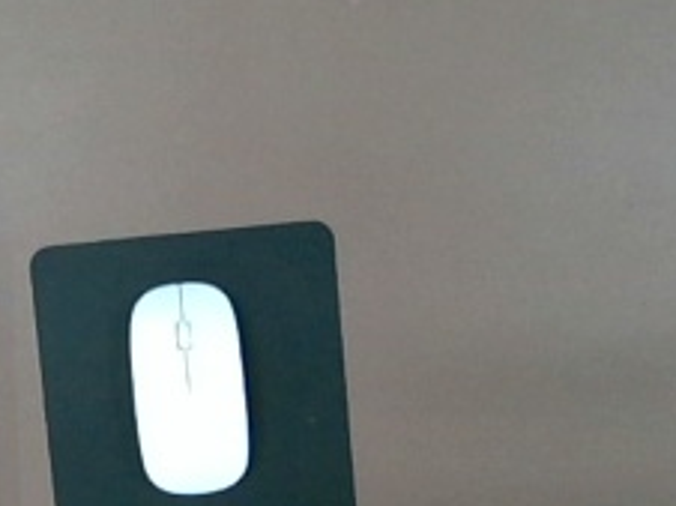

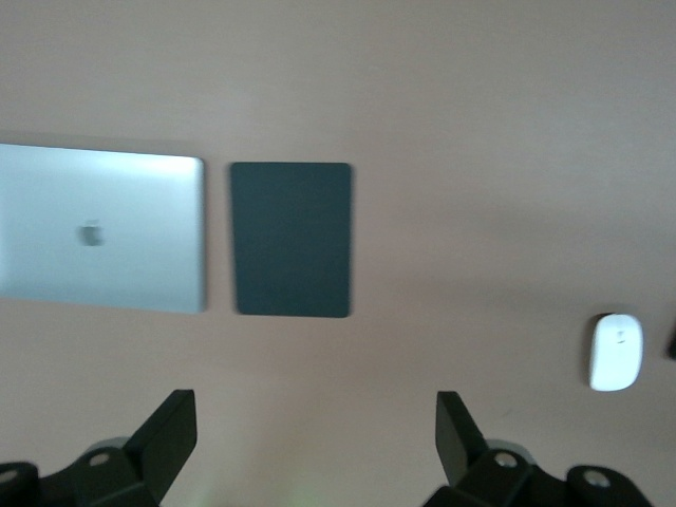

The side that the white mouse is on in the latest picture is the right.
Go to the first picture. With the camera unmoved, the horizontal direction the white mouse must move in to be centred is right.
